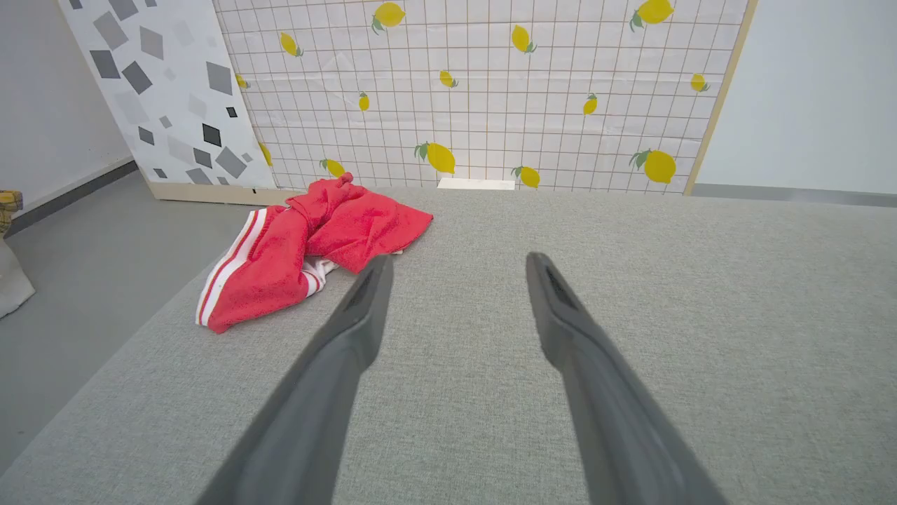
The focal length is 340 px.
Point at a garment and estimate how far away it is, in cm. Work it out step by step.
Pixel: (340, 225)
Edges: (200, 293), (391, 199)
Apparent size = √((391 - 200)² + (293 - 199)²) = 213 px
Real size ≈ 19.1 cm
Depth = focal length × real size / apparent size = 340 × 19.1 / 213 = 30.5 cm
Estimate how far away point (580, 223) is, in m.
0.39
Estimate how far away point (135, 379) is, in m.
0.26
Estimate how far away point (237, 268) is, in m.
0.29
